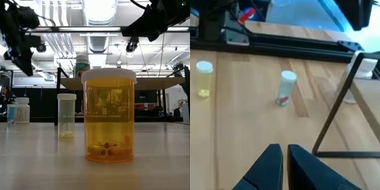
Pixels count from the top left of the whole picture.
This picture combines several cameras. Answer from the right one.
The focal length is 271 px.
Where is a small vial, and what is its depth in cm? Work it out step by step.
Position in the image: (285, 87)
Endpoints: (284, 104), (289, 70)
Apparent size = √((289 − 284)² + (104 − 70)²) = 34 px
Real size ≈ 6.2 cm
Distance from the camera = focal length × real size ÷ apparent size = 271 × 6.2 ÷ 34 = 49.4 cm
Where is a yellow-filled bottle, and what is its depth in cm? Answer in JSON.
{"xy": [203, 80], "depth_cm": 44.9}
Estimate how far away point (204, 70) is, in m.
0.433
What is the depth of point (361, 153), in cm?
43.0
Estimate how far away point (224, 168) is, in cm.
36.7
